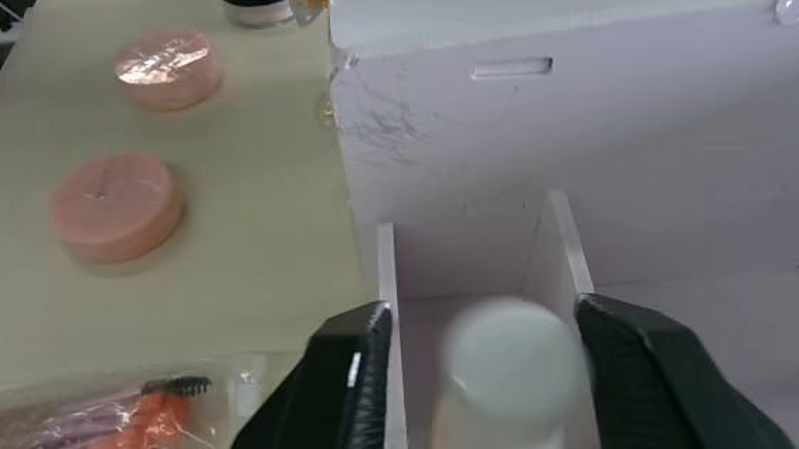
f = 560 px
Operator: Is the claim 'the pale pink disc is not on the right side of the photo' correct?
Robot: yes
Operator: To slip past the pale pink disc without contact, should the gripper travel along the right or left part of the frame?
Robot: right
